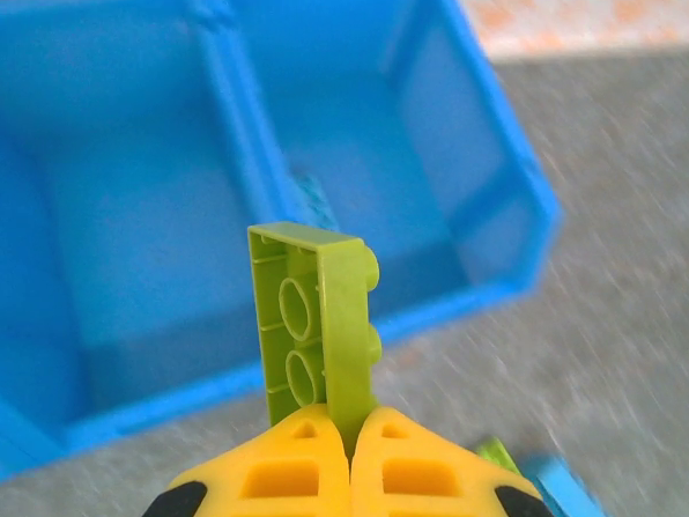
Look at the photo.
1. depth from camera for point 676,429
0.349 m
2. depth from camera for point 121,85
0.307 m
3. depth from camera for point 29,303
0.247 m
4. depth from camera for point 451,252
0.358 m
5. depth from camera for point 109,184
0.332 m
